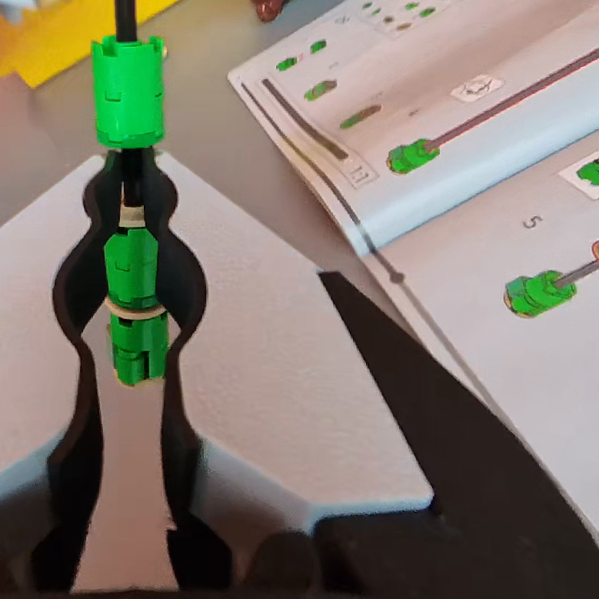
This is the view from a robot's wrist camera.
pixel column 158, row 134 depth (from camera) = 13.1 centimeters.
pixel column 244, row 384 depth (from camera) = 8.1 centimeters.
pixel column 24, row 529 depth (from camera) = 6.9 centimeters.
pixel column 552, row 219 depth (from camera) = 23.1 centimeters.
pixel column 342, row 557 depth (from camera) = 6.7 centimeters.
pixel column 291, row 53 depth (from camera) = 36.7 centimeters.
